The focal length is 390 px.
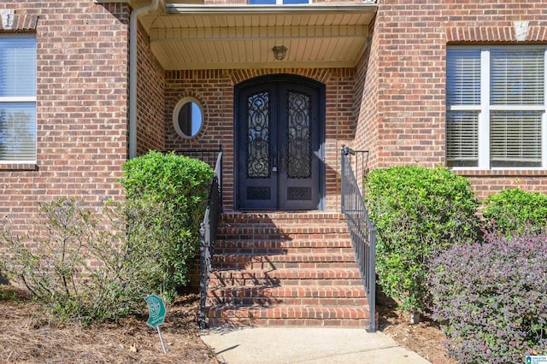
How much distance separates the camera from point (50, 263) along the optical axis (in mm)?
3842

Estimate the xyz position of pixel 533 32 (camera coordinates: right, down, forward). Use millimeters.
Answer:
(3624, -2089, 5363)

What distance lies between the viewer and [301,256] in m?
5.02

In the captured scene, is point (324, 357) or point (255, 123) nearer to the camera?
point (324, 357)

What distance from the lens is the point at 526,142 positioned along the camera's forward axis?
219 inches

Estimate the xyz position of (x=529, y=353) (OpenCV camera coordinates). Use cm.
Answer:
(204, 137, 307)

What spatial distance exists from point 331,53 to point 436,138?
229 centimetres

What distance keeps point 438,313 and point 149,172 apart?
3.51 m

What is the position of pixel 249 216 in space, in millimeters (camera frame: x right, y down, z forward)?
(-364, 518, 5762)

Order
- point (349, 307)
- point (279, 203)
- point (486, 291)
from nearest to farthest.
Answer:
point (486, 291), point (349, 307), point (279, 203)

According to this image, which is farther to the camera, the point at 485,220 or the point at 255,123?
the point at 255,123

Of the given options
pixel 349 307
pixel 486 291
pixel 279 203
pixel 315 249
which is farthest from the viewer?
pixel 279 203

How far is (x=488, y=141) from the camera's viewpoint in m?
5.51

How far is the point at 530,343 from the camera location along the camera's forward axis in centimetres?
312

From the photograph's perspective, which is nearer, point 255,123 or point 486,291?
point 486,291

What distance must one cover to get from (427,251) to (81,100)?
15.8ft

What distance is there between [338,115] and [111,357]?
518 centimetres

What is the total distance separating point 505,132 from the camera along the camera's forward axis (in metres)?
5.57

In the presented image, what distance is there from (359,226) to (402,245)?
642 millimetres

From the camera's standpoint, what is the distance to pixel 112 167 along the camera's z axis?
5.20 metres

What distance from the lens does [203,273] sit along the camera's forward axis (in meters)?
4.29

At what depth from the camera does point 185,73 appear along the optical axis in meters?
6.93

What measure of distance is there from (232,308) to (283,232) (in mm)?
1449
